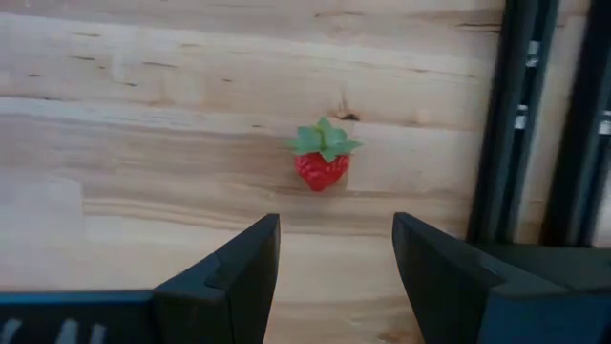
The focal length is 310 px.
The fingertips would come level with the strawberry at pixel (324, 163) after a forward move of 3 in.
